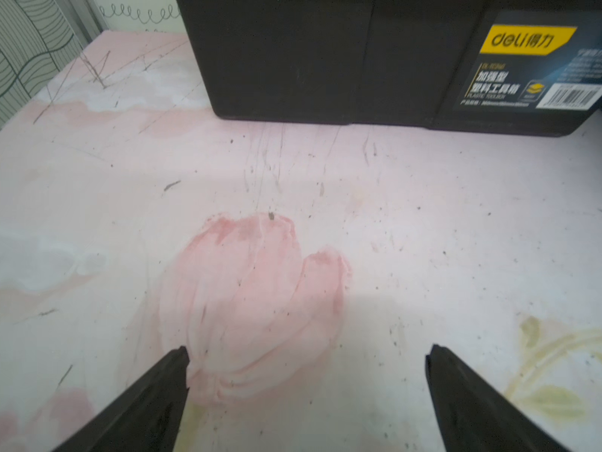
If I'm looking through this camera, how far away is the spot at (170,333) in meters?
0.141
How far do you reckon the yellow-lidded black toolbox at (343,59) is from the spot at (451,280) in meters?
0.161
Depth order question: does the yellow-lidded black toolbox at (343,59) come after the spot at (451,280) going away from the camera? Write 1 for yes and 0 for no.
1
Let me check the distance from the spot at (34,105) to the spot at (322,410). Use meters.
0.363
